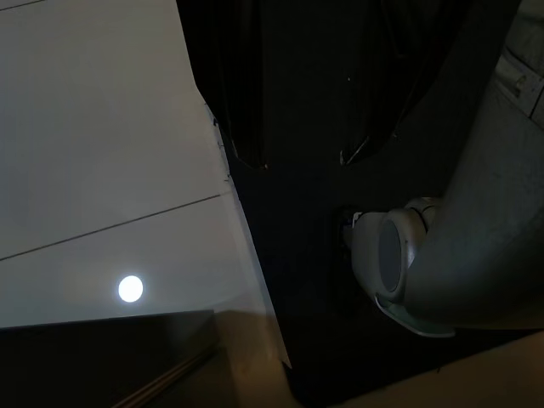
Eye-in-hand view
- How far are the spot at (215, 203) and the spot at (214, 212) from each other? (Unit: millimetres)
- 17mm
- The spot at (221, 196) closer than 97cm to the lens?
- yes
